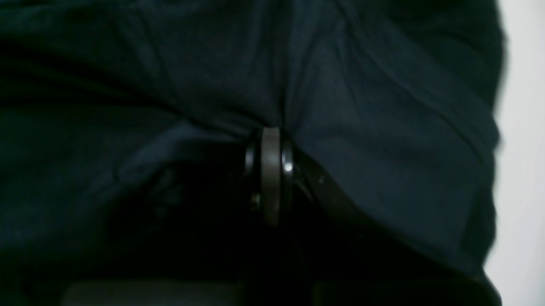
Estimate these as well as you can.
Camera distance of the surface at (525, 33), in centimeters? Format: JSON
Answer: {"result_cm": 19}
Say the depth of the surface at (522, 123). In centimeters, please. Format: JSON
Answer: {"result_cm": 21}
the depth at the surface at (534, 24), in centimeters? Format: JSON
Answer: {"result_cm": 19}
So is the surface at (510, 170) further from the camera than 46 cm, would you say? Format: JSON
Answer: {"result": false}
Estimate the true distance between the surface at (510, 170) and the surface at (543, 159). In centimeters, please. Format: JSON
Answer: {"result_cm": 6}
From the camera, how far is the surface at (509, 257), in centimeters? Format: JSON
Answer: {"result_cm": 26}
